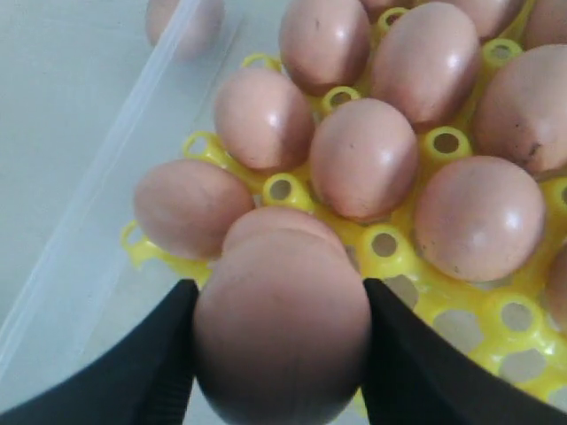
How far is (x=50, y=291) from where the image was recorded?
0.195m

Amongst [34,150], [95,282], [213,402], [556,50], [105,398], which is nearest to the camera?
[105,398]

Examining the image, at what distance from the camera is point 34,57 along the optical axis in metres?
0.319

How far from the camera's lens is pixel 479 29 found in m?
0.196

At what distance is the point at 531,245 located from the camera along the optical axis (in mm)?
150

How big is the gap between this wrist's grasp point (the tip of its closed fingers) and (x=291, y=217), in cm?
5.5

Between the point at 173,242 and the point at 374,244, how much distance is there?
0.087 m

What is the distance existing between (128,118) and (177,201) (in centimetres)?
5.7

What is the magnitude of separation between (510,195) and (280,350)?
10.1 cm

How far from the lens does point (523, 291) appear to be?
0.535 feet

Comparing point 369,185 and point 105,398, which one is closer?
point 105,398

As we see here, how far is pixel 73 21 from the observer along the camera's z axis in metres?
0.327

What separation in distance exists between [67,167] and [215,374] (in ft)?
0.727

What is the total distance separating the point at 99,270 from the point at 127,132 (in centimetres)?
7.8

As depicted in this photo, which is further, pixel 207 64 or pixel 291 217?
pixel 207 64

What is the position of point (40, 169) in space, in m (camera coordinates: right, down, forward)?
(-0.151, -0.016, 0.276)

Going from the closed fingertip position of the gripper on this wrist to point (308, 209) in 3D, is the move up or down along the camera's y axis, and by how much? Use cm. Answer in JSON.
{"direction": "up", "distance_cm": 2.5}

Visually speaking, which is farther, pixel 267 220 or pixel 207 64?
pixel 207 64

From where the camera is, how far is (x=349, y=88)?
0.678 feet

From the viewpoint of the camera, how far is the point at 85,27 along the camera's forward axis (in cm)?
32.2

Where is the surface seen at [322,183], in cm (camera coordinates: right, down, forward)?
(1.7, -0.4, 18.0)

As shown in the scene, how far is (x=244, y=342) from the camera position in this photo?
8.9 centimetres

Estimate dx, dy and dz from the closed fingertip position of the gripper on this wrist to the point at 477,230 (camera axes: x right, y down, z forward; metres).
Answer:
(0.066, -0.020, 0.028)

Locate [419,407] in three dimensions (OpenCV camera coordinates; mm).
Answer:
(24, 37, 76)

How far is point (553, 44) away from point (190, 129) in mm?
191

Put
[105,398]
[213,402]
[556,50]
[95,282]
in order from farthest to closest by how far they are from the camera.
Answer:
[95,282] → [556,50] → [213,402] → [105,398]

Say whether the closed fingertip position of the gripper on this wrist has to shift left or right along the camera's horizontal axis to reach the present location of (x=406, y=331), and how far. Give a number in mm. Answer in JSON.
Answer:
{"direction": "right", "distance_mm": 26}
